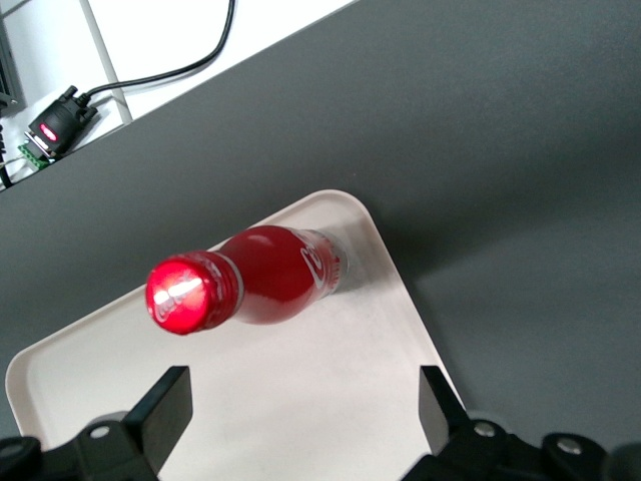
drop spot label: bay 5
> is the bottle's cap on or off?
on, it's closed
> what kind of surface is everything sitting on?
A plain dark grey surface, with a white area past its edge at the top left.
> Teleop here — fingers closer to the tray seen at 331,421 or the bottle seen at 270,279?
the bottle
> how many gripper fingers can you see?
two
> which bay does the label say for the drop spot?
bay 5
